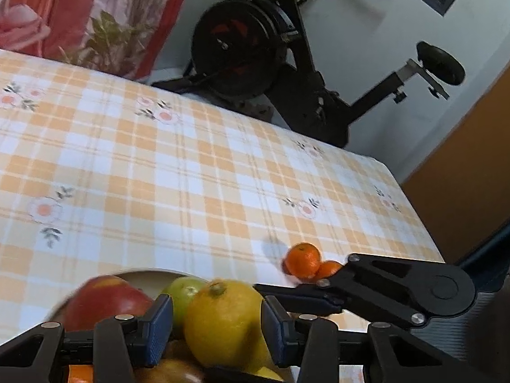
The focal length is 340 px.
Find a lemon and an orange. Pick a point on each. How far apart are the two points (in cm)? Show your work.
Lemon: pixel (222, 321), depth ≈ 16.4 cm
Orange: pixel (302, 262), depth ≈ 33.1 cm
Difference across the image ≈ 8.5 cm
Depth difference = 33.1 - 16.4 = 16.7 cm
Distance = √(difference across the image² + depth difference²) = √(8.5² + 16.7²) = 18.7 cm
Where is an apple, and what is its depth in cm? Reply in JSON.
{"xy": [104, 297], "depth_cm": 18.6}
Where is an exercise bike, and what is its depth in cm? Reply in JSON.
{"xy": [241, 43], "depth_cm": 127.2}
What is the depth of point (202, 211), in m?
0.355
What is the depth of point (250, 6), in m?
1.175
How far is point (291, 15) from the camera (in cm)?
113.2
